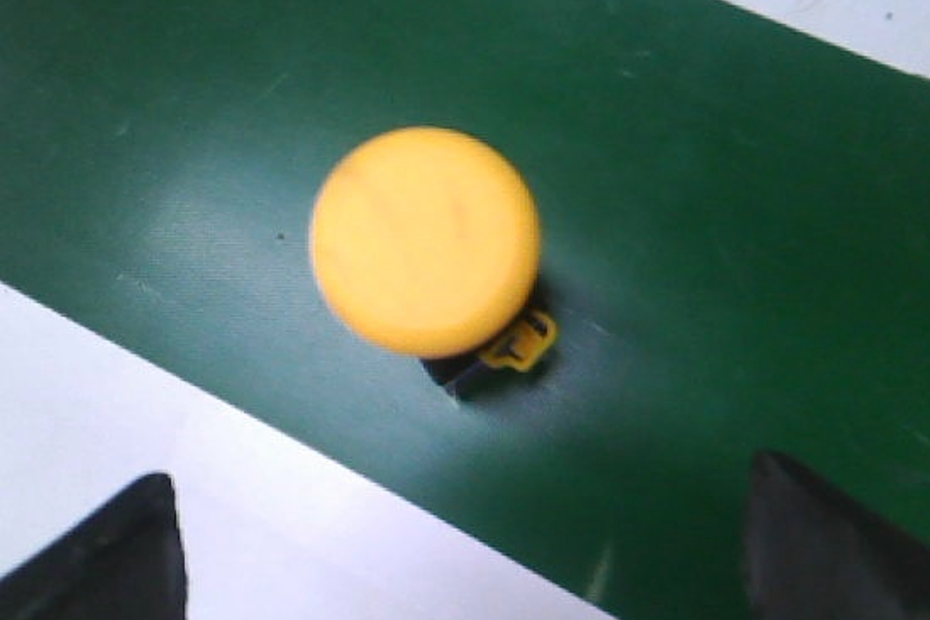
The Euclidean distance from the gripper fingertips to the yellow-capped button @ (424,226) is 47 millimeters.
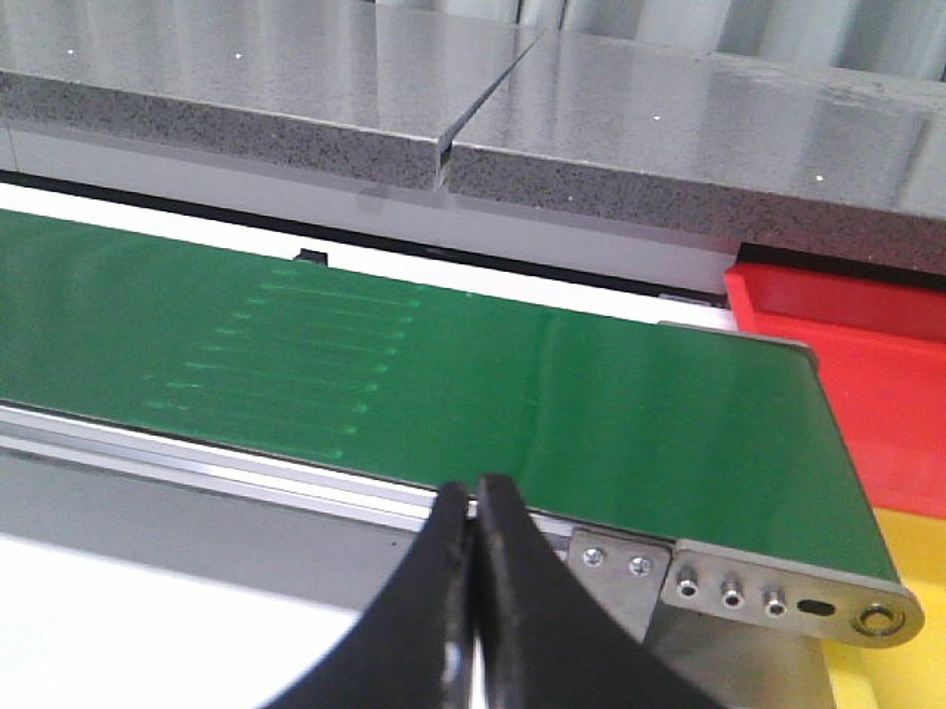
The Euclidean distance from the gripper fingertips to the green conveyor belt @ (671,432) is 197 millimeters.
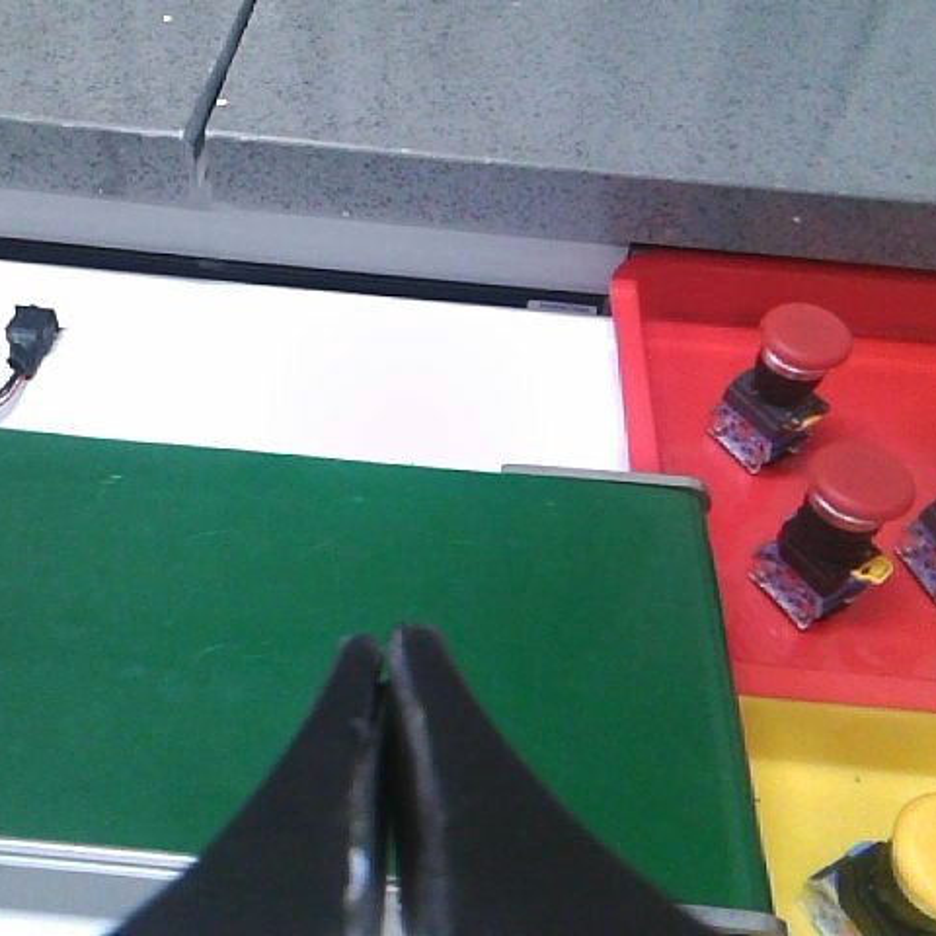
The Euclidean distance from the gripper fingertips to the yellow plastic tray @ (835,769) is 311 millimeters.
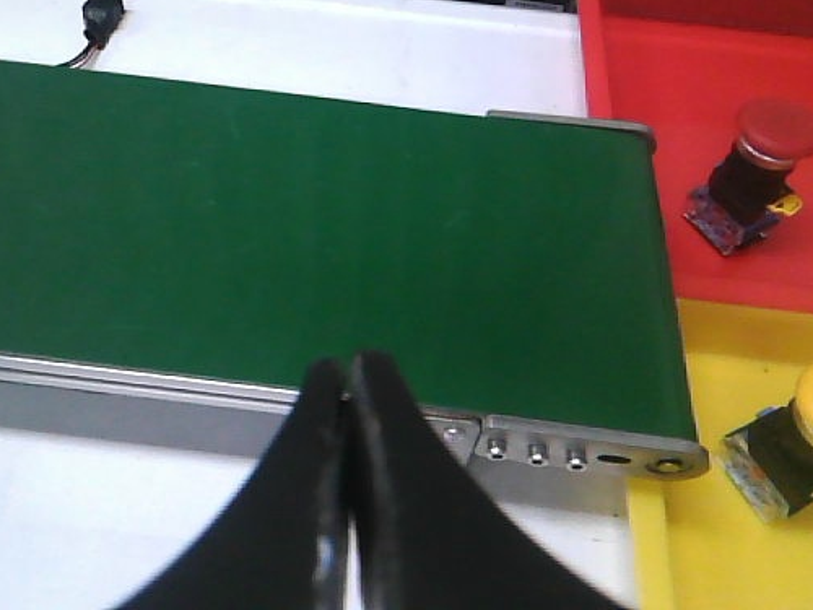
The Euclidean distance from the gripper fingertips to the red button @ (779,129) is 324 millimeters.
